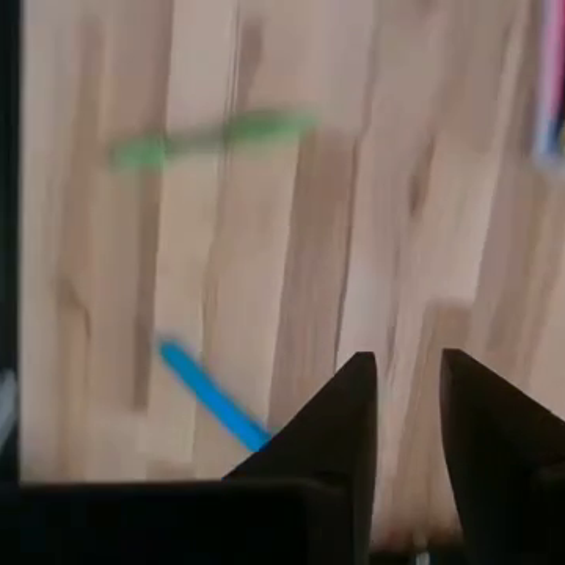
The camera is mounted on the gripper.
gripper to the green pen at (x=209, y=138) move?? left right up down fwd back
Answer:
Left by 108 millimetres, up by 28 millimetres and forward by 247 millimetres.
